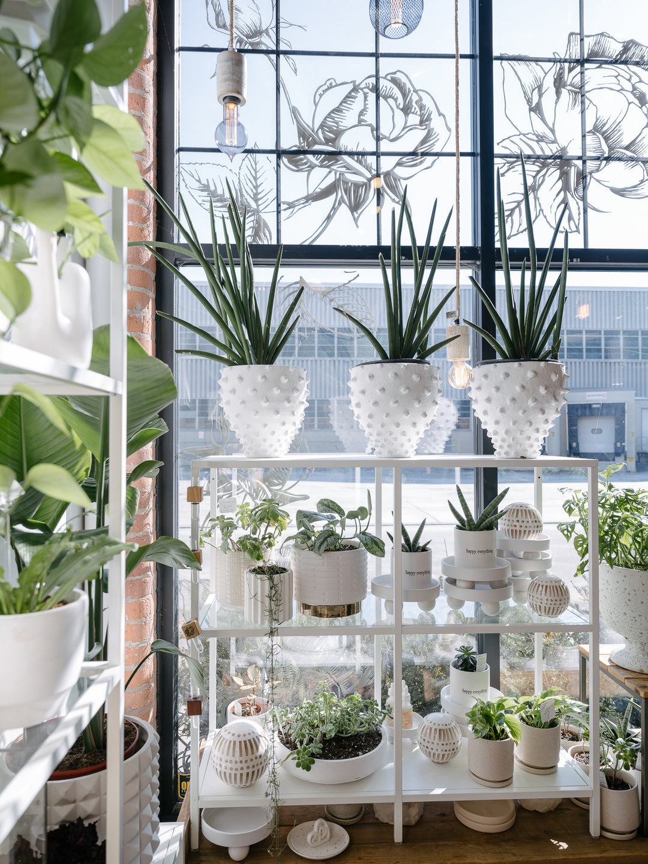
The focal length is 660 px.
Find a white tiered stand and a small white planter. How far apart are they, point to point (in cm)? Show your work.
White tiered stand: at (377, 623), depth: about 161.1 cm
Small white planter: at (335, 765), depth: about 154.6 cm
Gap across the image: about 33.3 cm
Depth gap = 161.1 - 154.6 = 6.5 cm
Total distance = sqrt(gap across the image^2 + depth gap^2) = sqrt(33.3^2 + 6.5^2) = 33.9 cm
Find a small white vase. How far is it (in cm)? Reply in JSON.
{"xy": [56, 308], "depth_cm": 91.7}
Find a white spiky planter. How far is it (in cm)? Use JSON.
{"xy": [518, 402], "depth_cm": 158.7}
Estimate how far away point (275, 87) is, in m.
1.991
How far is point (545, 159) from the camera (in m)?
2.071
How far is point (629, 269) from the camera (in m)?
2.120
